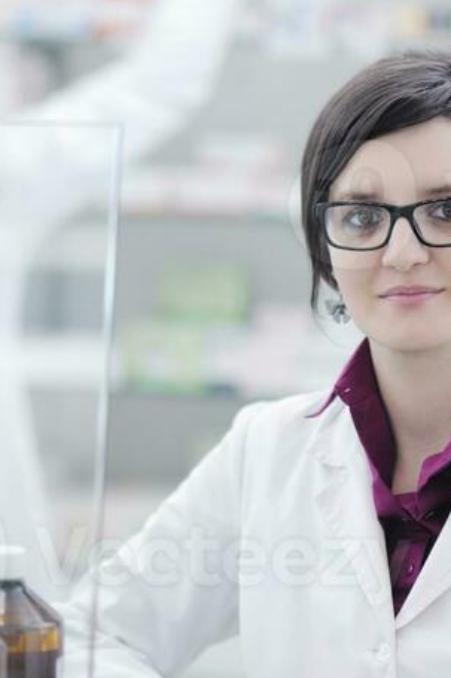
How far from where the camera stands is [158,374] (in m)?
3.88

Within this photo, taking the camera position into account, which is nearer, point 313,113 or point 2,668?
point 2,668

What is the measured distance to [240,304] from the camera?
4007mm

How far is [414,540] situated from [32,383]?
1.80 ft

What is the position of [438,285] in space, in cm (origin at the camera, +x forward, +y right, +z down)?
(154, 19, -5)

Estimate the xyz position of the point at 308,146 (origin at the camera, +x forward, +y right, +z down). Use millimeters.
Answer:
(1621, 77, -178)

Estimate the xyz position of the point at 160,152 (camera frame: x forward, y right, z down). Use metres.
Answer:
(4.27, -0.16, -0.45)

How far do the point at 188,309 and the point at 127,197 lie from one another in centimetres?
30

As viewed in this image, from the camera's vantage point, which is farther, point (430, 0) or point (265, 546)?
point (430, 0)

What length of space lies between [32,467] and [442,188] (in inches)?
21.1

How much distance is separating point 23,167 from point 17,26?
2.13 m

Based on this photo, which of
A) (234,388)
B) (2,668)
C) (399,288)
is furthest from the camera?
(234,388)

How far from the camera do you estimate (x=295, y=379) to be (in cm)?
378

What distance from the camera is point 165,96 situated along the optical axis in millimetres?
3067

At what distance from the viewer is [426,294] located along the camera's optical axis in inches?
60.6

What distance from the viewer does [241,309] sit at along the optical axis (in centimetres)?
400

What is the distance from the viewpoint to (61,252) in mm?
2430

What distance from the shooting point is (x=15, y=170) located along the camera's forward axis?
192cm

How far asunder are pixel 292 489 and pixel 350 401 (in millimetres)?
102

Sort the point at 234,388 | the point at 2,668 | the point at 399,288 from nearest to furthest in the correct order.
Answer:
the point at 2,668
the point at 399,288
the point at 234,388

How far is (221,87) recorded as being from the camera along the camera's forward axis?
14.0 feet

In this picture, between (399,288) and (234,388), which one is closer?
(399,288)

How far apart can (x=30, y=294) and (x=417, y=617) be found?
1160mm
